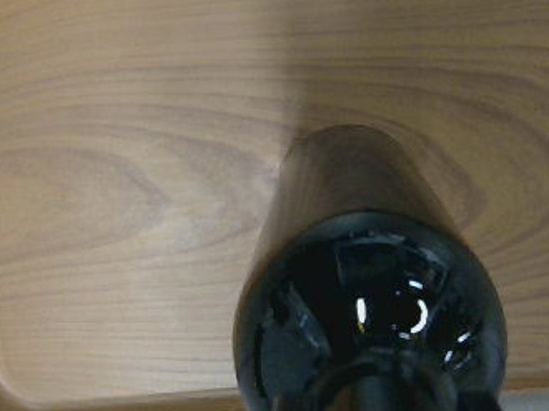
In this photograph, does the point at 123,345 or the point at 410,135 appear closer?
the point at 410,135

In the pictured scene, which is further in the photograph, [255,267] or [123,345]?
[123,345]

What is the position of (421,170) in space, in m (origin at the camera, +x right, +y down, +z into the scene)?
(0.068, -0.016, 0.353)

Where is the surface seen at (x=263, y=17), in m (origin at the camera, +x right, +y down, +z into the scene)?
(-0.005, -0.085, 0.345)

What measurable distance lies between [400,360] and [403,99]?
205 millimetres

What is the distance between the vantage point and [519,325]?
0.36 metres

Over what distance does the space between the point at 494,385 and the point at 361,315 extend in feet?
0.14

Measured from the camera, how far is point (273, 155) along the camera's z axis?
357 mm

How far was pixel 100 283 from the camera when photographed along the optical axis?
14.81 inches

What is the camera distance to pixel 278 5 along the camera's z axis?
1.127 ft

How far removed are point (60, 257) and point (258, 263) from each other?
204 millimetres

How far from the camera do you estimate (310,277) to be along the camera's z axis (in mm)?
181

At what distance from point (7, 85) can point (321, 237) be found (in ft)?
0.75

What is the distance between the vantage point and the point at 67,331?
0.38 metres

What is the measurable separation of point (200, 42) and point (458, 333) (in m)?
0.21

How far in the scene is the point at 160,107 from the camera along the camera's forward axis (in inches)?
14.05

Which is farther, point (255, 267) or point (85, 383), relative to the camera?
point (85, 383)

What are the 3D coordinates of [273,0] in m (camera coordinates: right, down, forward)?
(0.000, -0.092, 0.343)

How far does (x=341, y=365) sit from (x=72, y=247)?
23.6cm

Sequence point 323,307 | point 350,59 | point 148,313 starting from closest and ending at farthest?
point 323,307 < point 350,59 < point 148,313

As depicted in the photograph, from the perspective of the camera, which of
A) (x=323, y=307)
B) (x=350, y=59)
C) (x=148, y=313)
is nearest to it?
(x=323, y=307)

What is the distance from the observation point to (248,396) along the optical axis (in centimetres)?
19.3

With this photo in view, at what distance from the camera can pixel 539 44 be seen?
338 mm
